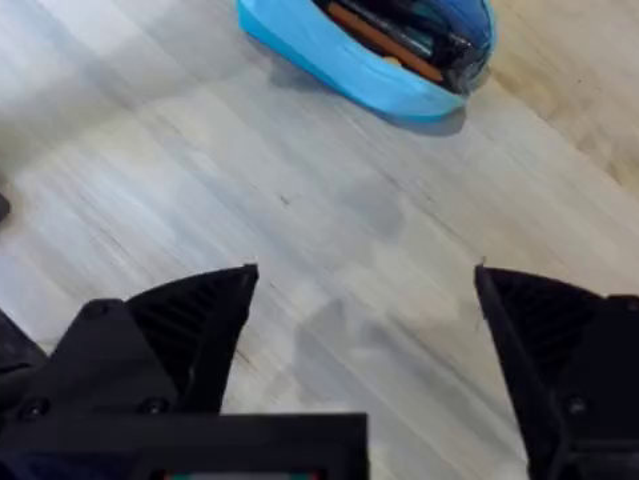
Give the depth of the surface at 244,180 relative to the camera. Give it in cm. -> approx. 44.8 cm
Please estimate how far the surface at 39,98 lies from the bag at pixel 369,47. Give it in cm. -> approx. 31.0 cm
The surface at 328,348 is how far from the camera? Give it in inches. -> approx. 16.8 in
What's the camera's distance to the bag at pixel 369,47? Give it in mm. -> approx. 412 mm
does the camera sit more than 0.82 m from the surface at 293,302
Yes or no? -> no
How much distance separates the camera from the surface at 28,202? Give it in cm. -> approx. 46.6 cm
